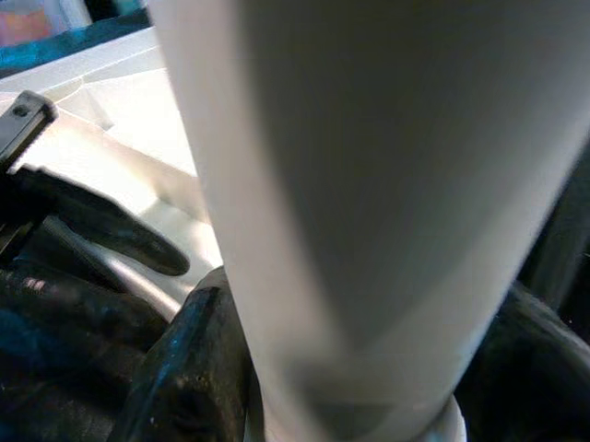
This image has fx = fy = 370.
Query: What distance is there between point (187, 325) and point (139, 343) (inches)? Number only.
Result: 3.8
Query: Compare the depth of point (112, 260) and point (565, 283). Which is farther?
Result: point (565, 283)
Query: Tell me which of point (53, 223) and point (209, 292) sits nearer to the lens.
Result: point (209, 292)
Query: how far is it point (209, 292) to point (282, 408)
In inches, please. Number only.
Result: 0.9
